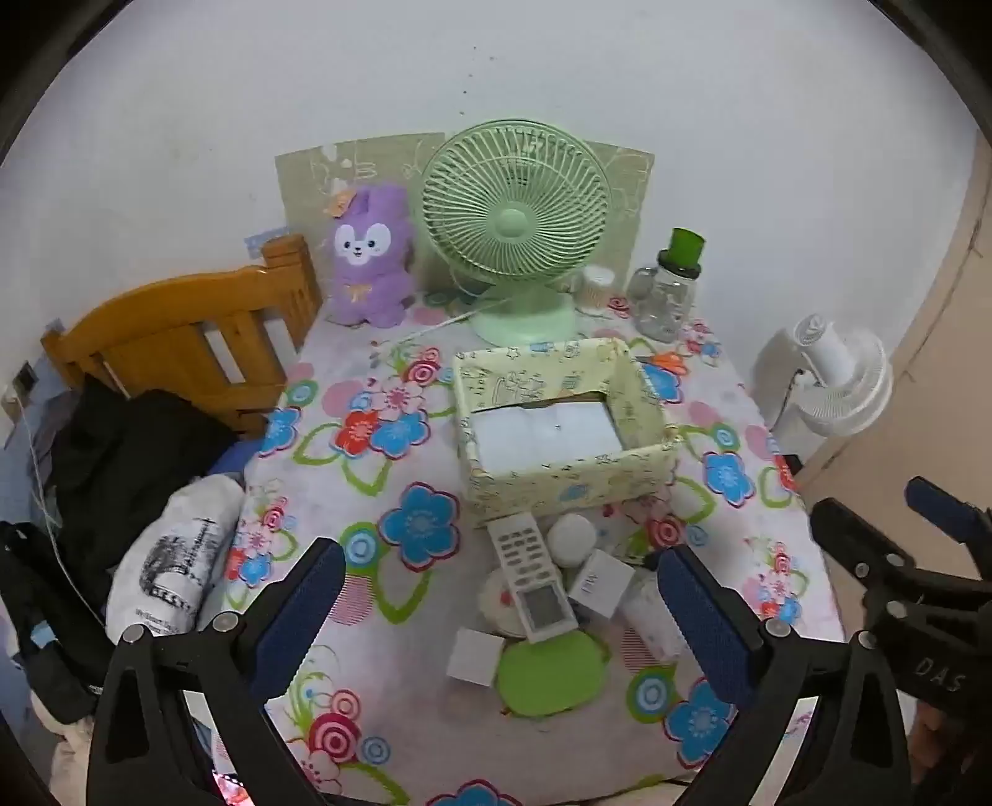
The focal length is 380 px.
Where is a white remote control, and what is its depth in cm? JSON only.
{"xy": [532, 575], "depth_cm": 31.9}
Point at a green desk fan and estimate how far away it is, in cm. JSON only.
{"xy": [514, 197], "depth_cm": 32.9}
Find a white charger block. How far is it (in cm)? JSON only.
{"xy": [601, 583], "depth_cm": 31.8}
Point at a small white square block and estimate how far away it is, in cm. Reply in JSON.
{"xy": [473, 661], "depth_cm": 27.3}
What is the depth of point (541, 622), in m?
0.292
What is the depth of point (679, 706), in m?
0.260
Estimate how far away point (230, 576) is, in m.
0.314
